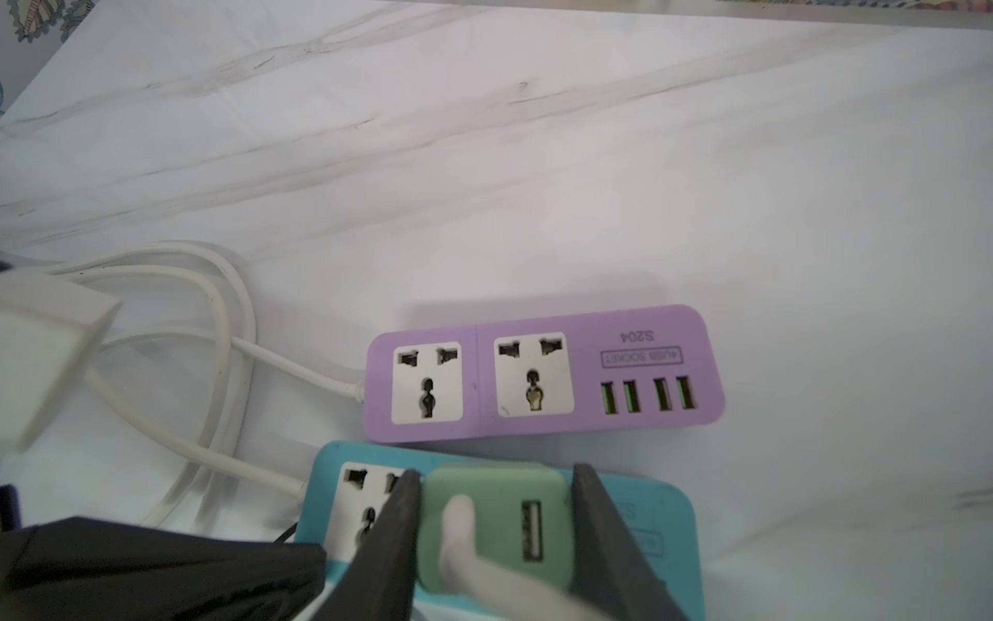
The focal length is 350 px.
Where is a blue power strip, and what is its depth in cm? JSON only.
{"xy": [653, 505], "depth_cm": 13.1}
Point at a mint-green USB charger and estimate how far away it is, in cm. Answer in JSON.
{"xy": [505, 488], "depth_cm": 8.9}
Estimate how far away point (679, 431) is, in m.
0.166
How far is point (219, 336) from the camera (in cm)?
20.7
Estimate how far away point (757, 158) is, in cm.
20.6
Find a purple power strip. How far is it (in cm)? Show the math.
Position in the image: (618, 369)
Edge pixels: (366, 384), (715, 363)
Span in the image = sqrt((715 - 366)^2 + (384 - 363)^2) = 350 px
Real span ≈ 15.5 cm
Distance = focal length * real span / span in the image = 350 * 15.5 / 350 = 15.5 cm
